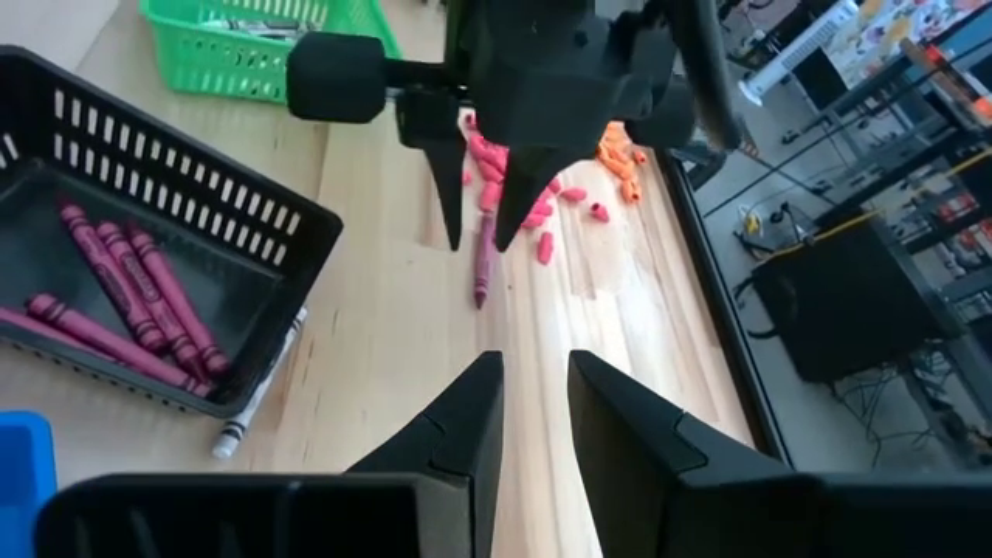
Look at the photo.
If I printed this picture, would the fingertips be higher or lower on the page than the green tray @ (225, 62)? Lower
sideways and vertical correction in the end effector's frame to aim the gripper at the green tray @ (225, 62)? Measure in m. Left: 0.173 meters; up: 0.075 meters
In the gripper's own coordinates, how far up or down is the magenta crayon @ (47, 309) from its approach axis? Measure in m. Down: 0.027 meters
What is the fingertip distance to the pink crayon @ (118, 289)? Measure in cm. 21.8 centimeters
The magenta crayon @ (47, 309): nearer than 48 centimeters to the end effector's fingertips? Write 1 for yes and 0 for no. 1
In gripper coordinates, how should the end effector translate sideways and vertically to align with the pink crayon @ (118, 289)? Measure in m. Left: 0.183 meters; down: 0.026 meters
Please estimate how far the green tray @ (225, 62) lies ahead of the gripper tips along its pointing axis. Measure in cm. 22.9 centimeters
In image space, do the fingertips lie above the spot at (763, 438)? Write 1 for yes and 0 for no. 1
